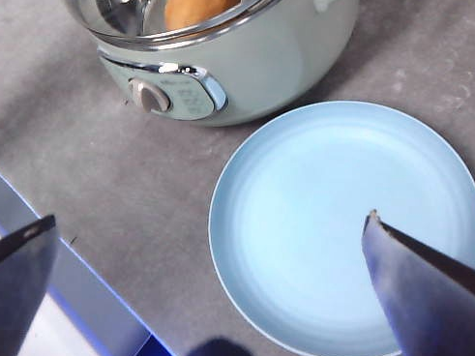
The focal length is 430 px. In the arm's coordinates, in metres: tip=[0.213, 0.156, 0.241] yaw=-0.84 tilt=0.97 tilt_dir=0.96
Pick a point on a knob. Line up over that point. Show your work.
Knob: pixel (150, 98)
Going straight down, the gripper lands at: (302, 338)
Gap right in the image ~ -0.098 m
Gap up in the image ~ 0.177 m
Image right, in the arm's axes = (cos(yaw), sin(yaw)) = (cos(-0.84), sin(-0.84)) = (0.667, -0.745)
Image up, in the arm's axes = (-sin(yaw), cos(yaw)) = (0.745, 0.667)
Move = gap right * image right + gap up * image up = -0.098 * (0.667, -0.745) + 0.177 * (0.745, 0.667) = (0.066, 0.191) m
Goal = tip + move = (0.213, 0.156) + (0.066, 0.191) = (0.279, 0.347) m
Distance to move = sqrt(0.066**2 + 0.191**2) = 0.202 m
Already lined up (within 0.02 m)? 0.202 >= 0.02, so no
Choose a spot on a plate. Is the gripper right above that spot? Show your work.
Plate: pixel (298, 188)
Going straight down, the gripper lands at: (302, 338)
Gap right in the image ~ 0.009 m
Gap up in the image ~ 0.118 m
Image right, in the arm's axes = (cos(yaw), sin(yaw)) = (cos(-0.84), sin(-0.84)) = (0.667, -0.745)
Image up, in the arm's axes = (-sin(yaw), cos(yaw)) = (0.745, 0.667)
Move = gap right * image right + gap up * image up = 0.009 * (0.667, -0.745) + 0.118 * (0.745, 0.667) = (0.094, 0.072) m
Goal = tip + move = (0.213, 0.156) + (0.094, 0.072) = (0.307, 0.228) m
Distance to move = sqrt(0.094**2 + 0.072**2) = 0.118 m
Lined up (within 0.02 m)? 0.118 >= 0.02, so no
